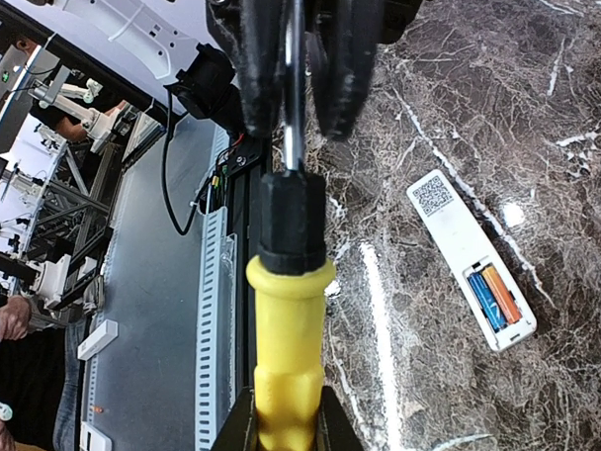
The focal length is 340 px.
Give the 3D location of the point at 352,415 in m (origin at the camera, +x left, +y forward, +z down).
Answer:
(-0.043, 0.241, 0.152)

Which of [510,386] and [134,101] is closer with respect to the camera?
[510,386]

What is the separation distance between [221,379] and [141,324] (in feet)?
0.726

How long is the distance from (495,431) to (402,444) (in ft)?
0.228

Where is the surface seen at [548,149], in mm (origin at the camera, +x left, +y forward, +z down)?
(-204, 223, -62)

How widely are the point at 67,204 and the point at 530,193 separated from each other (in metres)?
3.998

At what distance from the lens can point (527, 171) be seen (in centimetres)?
23.0

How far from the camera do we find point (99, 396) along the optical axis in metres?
0.493

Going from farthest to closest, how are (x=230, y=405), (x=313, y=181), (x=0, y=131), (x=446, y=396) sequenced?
(x=0, y=131)
(x=230, y=405)
(x=446, y=396)
(x=313, y=181)

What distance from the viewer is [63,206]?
121.68 inches

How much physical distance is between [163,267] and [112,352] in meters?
0.203

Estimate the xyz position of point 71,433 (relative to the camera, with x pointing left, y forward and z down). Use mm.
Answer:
(540, 570, 497)

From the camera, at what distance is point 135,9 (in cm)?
31.0

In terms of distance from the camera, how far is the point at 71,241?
2.959m

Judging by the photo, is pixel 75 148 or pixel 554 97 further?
pixel 75 148

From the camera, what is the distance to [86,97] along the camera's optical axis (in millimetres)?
1014

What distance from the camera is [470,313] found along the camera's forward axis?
221mm

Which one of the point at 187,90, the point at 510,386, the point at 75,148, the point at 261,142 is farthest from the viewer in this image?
the point at 75,148

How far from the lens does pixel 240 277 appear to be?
383 mm

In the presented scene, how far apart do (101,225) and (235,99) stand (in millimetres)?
3392

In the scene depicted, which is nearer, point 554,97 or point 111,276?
point 554,97

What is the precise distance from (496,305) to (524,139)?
14.5 cm

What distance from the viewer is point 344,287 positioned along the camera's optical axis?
0.975ft
